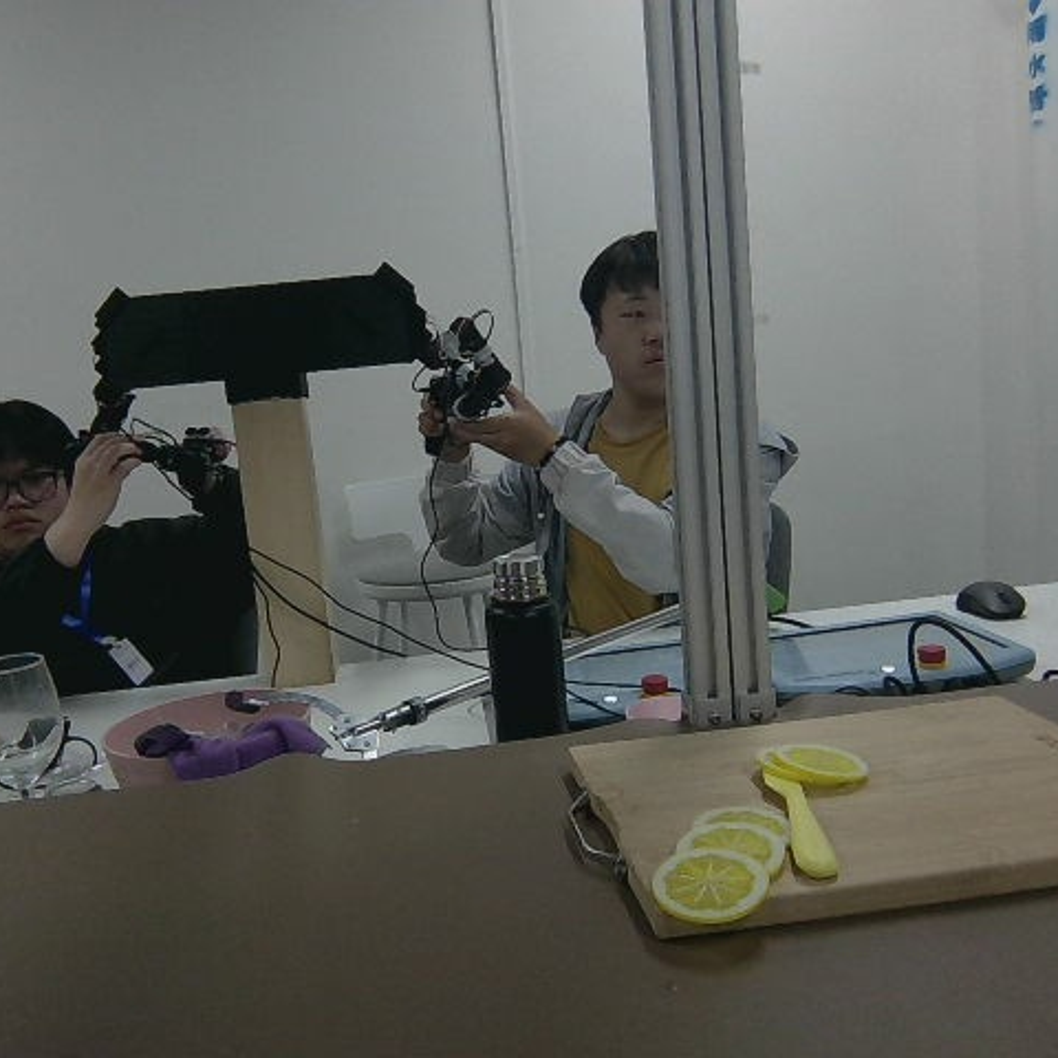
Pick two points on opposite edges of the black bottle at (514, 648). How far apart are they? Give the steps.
Real span: about 6.5 cm
Endpoints: (489, 650), (559, 645)
Span in the image = sqrt((559 - 489)^2 + (650 - 645)^2) = 70 px
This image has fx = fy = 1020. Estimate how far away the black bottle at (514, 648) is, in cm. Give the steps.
Distance = focal length * real span / span in the image = 1020 * 6.5 / 70 = 94.7 cm
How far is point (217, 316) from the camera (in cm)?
134.3
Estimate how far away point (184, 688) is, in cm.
145.2
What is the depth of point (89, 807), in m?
0.77
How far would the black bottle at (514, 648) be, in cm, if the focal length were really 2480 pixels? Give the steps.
Distance = focal length * real span / span in the image = 2480 * 6.5 / 70 = 230.3 cm
